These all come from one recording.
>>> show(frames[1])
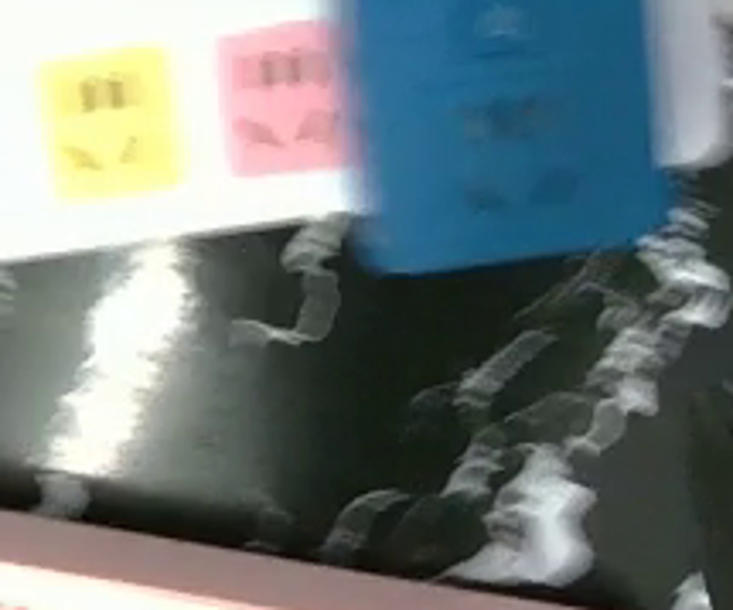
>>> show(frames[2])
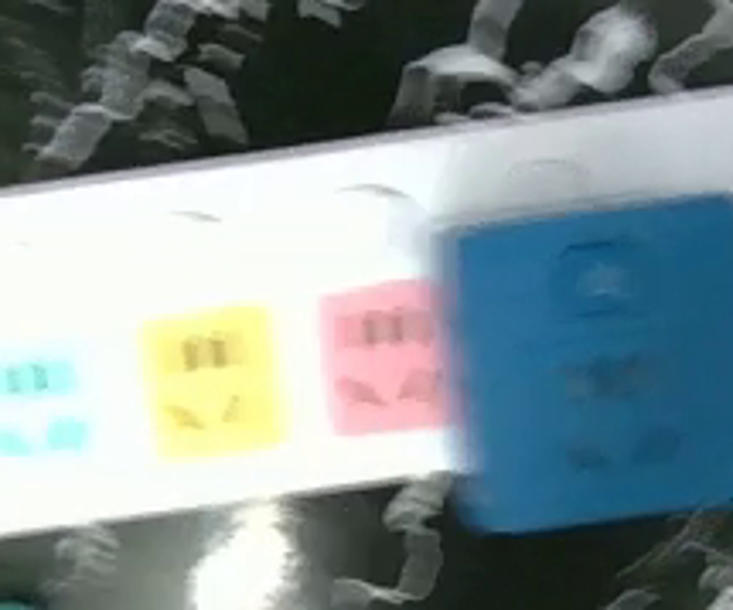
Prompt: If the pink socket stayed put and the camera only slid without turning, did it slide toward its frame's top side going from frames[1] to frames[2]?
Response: yes

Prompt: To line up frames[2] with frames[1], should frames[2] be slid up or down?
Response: up

